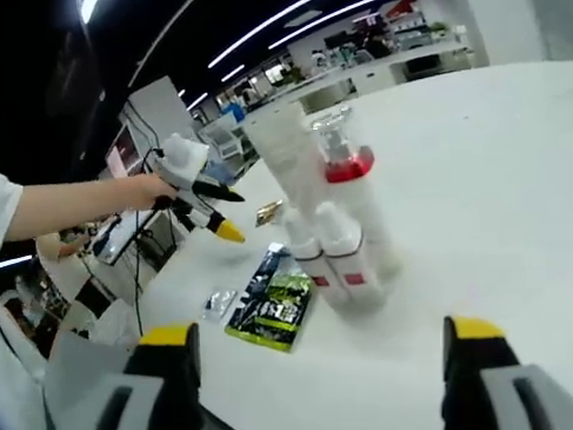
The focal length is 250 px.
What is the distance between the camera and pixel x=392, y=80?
186.2cm
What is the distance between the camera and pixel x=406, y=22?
334.9cm
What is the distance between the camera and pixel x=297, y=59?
468.7cm
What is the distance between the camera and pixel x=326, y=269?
19.6cm
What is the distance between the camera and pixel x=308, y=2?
368.2cm
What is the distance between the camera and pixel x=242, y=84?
488.9cm
